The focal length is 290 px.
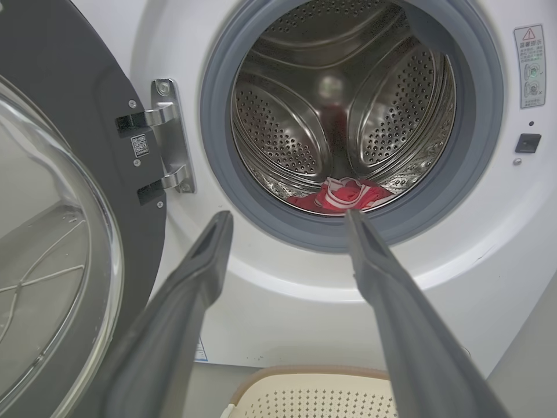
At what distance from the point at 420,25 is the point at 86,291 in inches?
16.81

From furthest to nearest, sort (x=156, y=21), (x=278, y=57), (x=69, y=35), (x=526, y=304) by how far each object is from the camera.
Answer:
1. (x=278, y=57)
2. (x=526, y=304)
3. (x=156, y=21)
4. (x=69, y=35)

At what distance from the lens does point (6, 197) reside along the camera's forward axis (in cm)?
19.5

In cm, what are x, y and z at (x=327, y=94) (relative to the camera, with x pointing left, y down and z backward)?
(-11.5, -26.8, -65.9)

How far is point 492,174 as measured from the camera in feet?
1.061

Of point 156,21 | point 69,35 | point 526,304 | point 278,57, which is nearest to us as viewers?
point 69,35

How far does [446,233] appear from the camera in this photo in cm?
37.4

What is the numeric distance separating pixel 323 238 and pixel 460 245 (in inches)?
7.43

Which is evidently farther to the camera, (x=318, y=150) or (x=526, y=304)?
(x=318, y=150)

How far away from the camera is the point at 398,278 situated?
7.1cm

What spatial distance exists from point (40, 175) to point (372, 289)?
9.10 inches

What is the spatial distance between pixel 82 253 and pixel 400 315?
0.280m

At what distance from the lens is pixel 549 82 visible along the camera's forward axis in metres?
0.264

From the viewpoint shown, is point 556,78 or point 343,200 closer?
point 556,78

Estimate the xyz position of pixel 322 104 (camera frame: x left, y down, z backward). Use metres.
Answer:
(-0.106, -0.248, -0.671)

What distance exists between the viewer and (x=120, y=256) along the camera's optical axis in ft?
0.693

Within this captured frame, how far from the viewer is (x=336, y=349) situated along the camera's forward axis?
49.9cm

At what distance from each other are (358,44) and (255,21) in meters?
0.413

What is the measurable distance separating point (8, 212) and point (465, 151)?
0.425 metres

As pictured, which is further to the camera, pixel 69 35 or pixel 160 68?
pixel 160 68

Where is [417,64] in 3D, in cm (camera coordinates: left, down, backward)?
(-31.4, -32.6, -61.6)

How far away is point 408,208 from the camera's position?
1.282 ft

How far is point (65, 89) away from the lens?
225 mm
